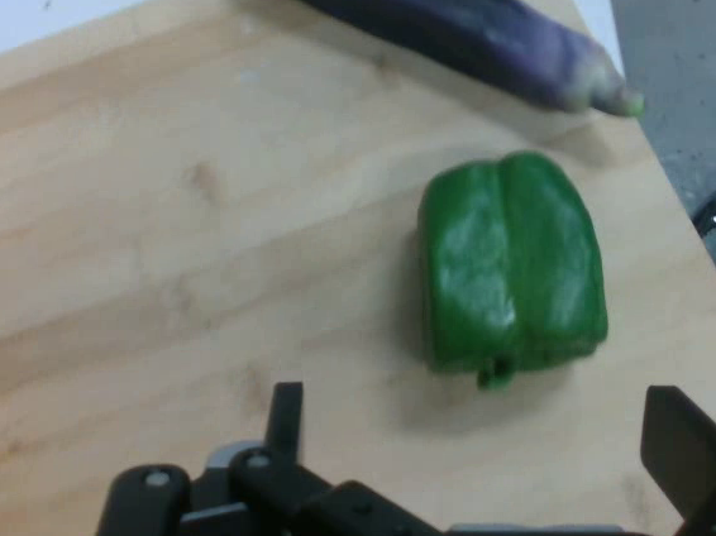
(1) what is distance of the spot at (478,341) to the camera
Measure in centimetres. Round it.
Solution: Around 26 cm
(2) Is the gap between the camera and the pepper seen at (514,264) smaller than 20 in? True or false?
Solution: True
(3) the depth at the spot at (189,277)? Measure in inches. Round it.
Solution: Around 13 in
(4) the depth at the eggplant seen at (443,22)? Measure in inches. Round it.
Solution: Around 13 in
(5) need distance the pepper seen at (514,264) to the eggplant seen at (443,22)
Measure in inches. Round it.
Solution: Around 5 in
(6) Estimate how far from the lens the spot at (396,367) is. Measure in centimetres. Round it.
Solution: Around 32 cm
